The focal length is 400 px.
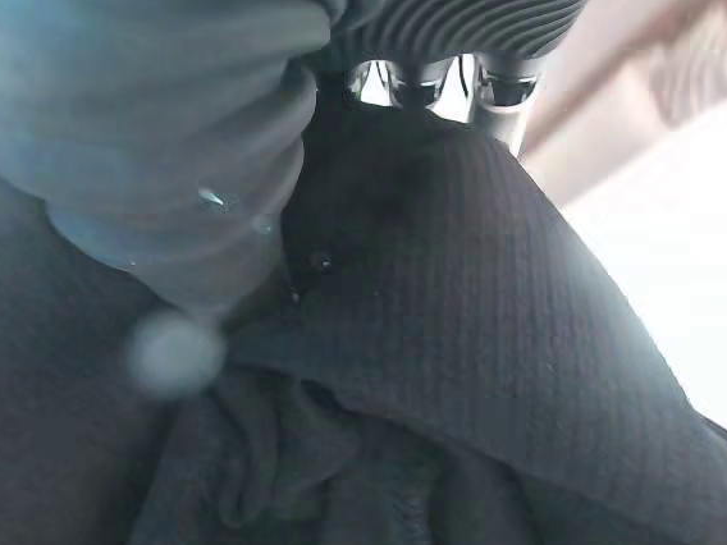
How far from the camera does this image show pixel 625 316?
0.065 m

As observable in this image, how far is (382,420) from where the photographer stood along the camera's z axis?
6.3 centimetres

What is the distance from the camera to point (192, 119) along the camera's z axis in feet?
0.156

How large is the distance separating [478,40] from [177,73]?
5.9cm

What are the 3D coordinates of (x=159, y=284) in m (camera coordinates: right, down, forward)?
(-0.031, 0.002, 0.060)

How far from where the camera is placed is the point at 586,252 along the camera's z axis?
0.227ft

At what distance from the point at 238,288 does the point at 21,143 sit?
0.105 ft

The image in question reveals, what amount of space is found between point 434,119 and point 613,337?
5.0 centimetres

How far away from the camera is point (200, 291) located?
0.061 metres

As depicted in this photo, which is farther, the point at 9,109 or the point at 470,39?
the point at 470,39

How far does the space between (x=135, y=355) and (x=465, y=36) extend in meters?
0.081

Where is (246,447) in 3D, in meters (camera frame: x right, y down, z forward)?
(-0.019, 0.029, 0.064)

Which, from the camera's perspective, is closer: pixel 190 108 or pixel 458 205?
pixel 190 108

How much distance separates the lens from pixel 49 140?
45mm

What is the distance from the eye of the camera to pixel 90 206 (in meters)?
0.050

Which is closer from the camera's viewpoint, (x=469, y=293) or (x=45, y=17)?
(x=45, y=17)

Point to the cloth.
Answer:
[440,352]

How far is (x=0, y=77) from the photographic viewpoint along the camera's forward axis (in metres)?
0.040
